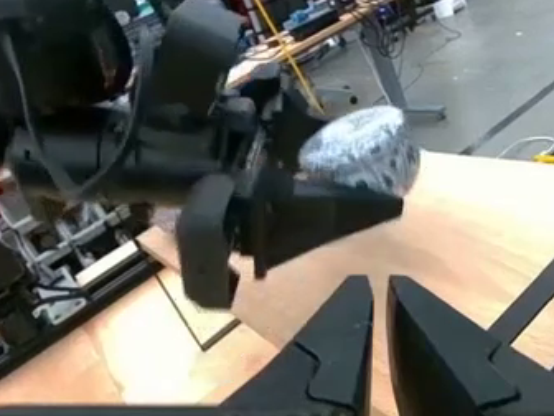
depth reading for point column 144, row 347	64.1 cm
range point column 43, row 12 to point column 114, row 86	5.0 cm
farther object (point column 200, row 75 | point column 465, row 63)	point column 465, row 63
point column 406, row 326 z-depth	8.4 cm
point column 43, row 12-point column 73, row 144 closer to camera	point column 43, row 12
